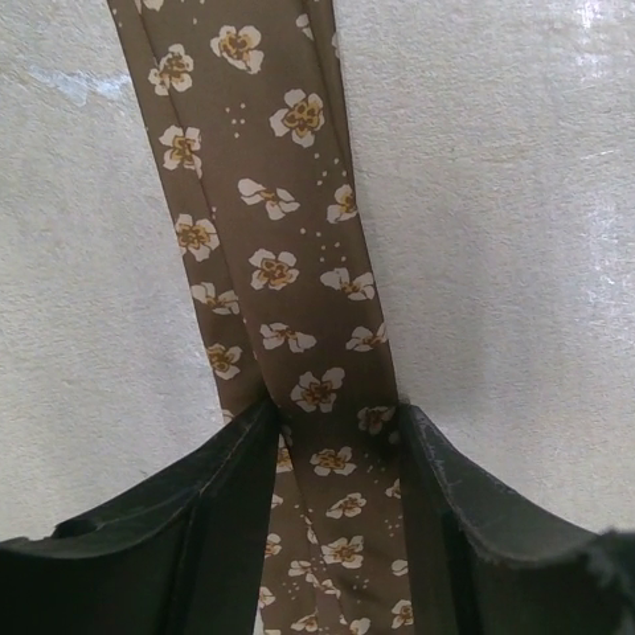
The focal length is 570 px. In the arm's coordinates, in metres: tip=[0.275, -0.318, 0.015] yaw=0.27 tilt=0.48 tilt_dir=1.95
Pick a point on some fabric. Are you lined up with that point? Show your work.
Fabric: at (232, 60)
Where the gripper would land: (337, 414)
Offset right in the image ≈ -0.020 m
Offset up in the image ≈ 0.083 m
Image right, in the arm's axes = (cos(yaw), sin(yaw)) = (cos(0.27), sin(0.27)) = (0.964, 0.267)
Image up, in the arm's axes = (-sin(yaw), cos(yaw)) = (-0.267, 0.964)
Move = offset right × image right + offset up × image up = -0.020 × (0.964, 0.267) + 0.083 × (-0.267, 0.964) = (-0.041, 0.075) m
New position = tip + move = (0.275, -0.318) + (-0.041, 0.075) = (0.234, -0.243) m
Length of the move = √((-0.041)² + 0.075²) = 0.085 m
Lined up (within 0.02 m)? 0.085 ≥ 0.02, so no
